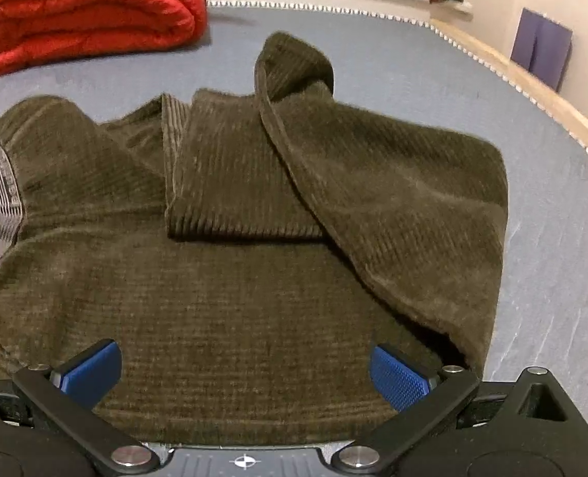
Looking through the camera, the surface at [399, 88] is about 71.0 cm away.
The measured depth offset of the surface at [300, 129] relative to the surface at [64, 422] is 32.5 cm.
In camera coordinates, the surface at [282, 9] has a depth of 116.2 cm.
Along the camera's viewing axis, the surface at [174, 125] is 41.6 cm out.
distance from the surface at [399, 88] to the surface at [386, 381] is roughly 71.0 cm
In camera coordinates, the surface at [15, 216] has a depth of 30.3 cm.
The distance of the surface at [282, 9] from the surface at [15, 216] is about 117.6 cm.
